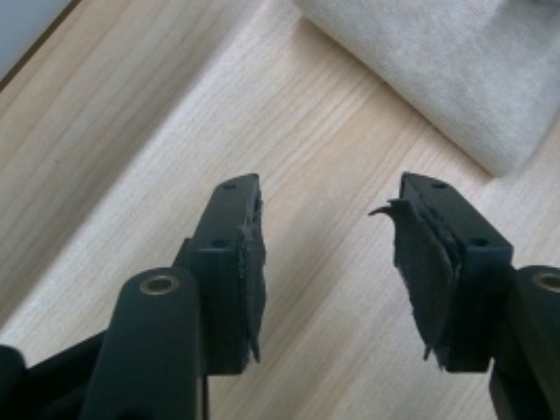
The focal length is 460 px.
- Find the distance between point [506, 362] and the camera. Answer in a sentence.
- The camera sees point [506, 362] at a depth of 0.073m.
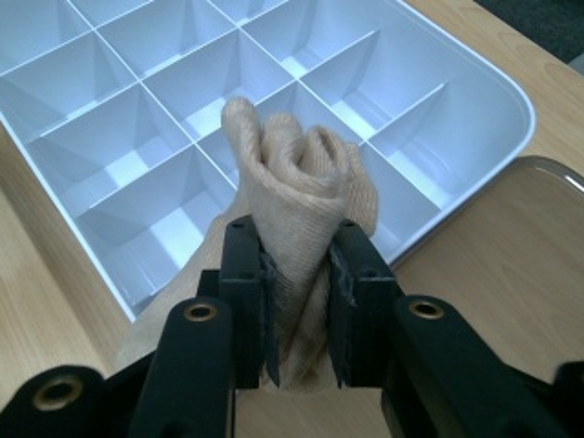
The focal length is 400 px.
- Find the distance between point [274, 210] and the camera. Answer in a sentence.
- The camera sees point [274, 210] at a depth of 0.083m.
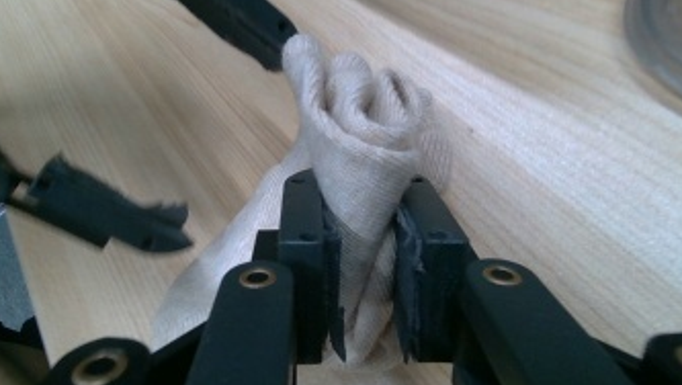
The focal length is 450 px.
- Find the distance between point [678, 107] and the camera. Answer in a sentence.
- The camera sees point [678, 107] at a depth of 0.122m.
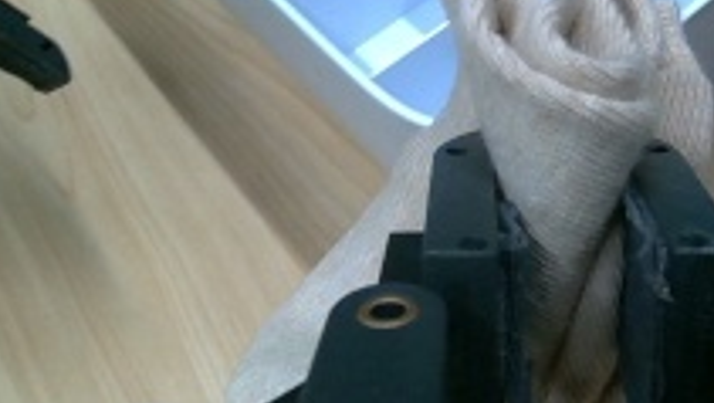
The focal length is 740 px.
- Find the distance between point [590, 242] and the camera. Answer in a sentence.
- The camera sees point [590, 242] at a depth of 0.084m.
